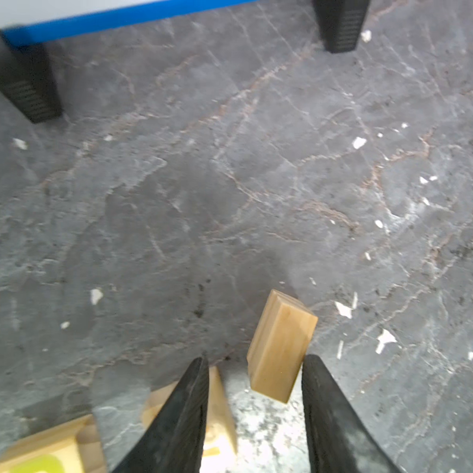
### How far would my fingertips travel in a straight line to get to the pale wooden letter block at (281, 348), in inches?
about 0.6 in

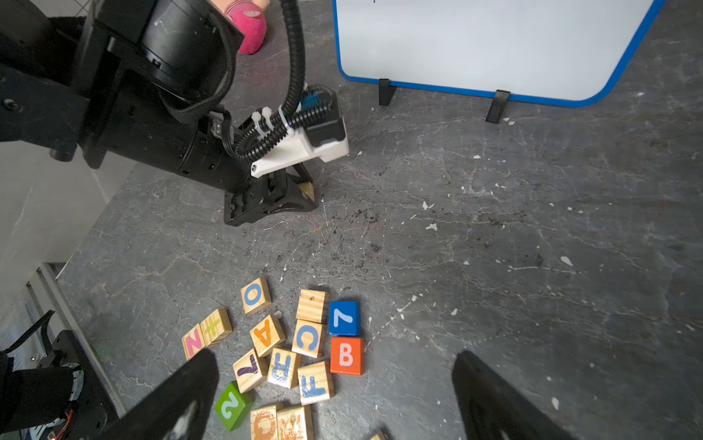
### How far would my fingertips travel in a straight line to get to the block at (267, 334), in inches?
about 7.9 in

